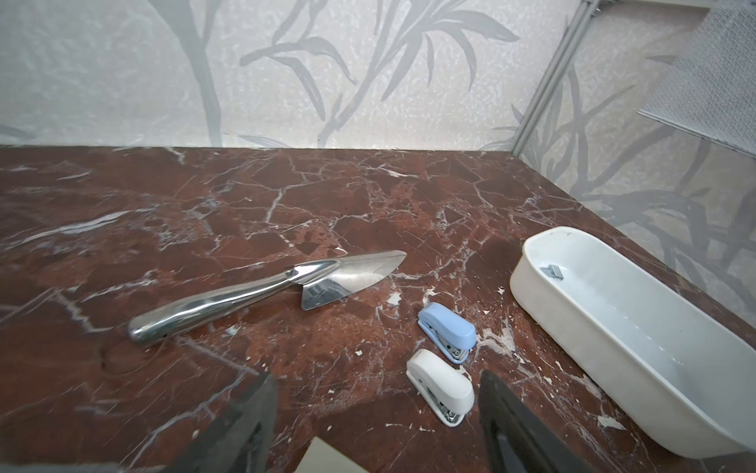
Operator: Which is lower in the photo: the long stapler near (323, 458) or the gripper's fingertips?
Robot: the long stapler near (323, 458)
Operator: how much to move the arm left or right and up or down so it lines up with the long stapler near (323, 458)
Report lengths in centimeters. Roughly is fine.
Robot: 3 to the left, 12 down
